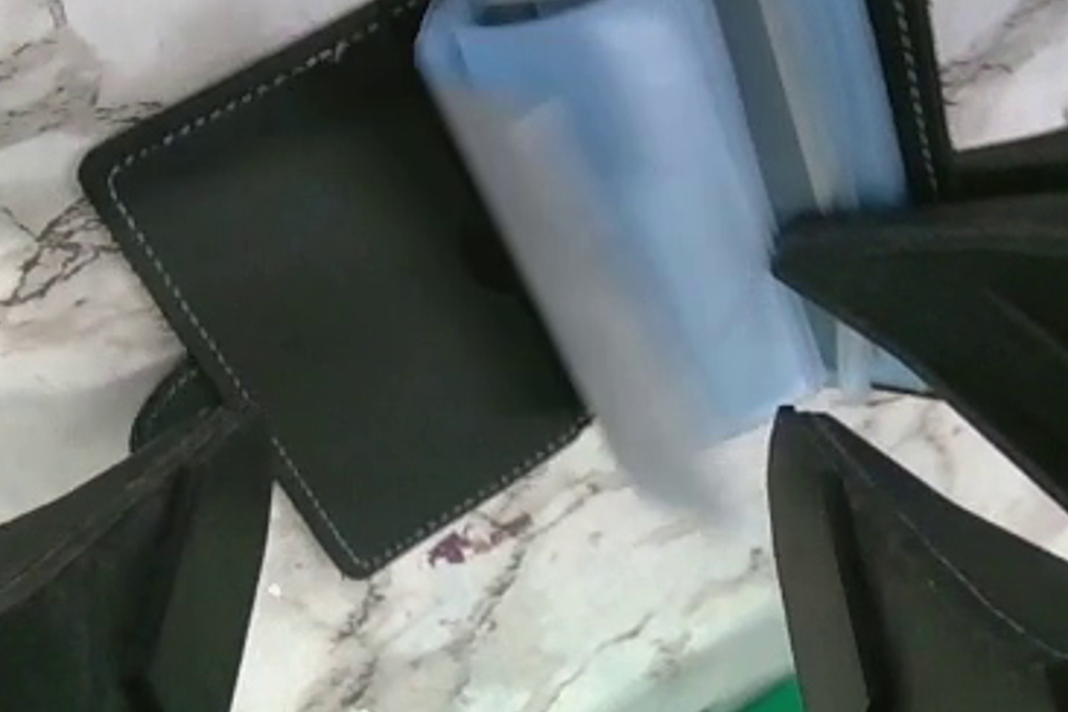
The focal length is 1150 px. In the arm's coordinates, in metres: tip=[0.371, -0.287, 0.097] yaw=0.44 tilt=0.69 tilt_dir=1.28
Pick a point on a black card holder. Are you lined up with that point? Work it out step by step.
Black card holder: pixel (304, 226)
Going straight down, the gripper lands at: (333, 256)
Gap right in the picture ≈ -0.006 m
Gap up in the picture ≈ 0.007 m
Picture right, in the arm's axes = (cos(yaw), sin(yaw)) = (cos(0.44), sin(0.44)) = (0.905, 0.426)
Picture up, in the arm's axes = (-sin(yaw), cos(yaw)) = (-0.426, 0.905)
Move = gap right × picture right + gap up × picture up = -0.006 × (0.905, 0.426) + 0.007 × (-0.426, 0.905) = (-0.008, 0.004) m
New position = tip + move = (0.371, -0.287) + (-0.008, 0.004) = (0.363, -0.283) m
Length of the move = √((-0.008)² + 0.004²) = 0.009 m
Lined up (within 0.02 m)? 0.009 < 0.02, so yes
